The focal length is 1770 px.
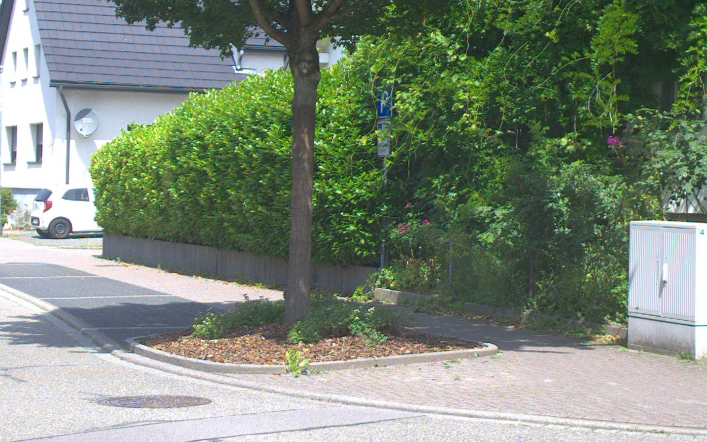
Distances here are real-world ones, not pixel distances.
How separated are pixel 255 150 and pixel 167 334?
1006 cm

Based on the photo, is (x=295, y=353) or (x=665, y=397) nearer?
(x=665, y=397)

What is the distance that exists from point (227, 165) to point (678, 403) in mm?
15759

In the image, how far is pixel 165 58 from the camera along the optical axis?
5275 centimetres

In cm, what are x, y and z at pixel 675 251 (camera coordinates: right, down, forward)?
(284, 27, 1573)

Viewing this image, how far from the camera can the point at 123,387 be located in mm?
13161

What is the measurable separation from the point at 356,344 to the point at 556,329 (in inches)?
141

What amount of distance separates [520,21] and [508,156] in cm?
174

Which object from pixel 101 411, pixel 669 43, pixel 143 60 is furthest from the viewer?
pixel 143 60

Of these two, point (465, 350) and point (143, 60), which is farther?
point (143, 60)

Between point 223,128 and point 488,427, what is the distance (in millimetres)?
16820

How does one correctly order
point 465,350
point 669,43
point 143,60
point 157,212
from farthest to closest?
1. point 143,60
2. point 157,212
3. point 669,43
4. point 465,350

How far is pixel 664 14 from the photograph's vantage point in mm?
20619

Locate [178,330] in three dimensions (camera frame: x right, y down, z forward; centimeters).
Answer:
(-177, 111, 1798)

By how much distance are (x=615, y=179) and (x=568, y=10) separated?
6.88 feet

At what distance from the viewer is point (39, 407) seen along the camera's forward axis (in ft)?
39.1

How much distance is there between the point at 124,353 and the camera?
16.0 meters

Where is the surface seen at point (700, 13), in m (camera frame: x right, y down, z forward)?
(3.98, -2.36, 20.47)

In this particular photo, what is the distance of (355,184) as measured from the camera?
23388mm

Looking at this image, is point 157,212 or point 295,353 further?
point 157,212

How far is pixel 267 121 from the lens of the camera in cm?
2557

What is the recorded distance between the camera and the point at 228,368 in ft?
46.2

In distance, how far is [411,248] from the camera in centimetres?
2316
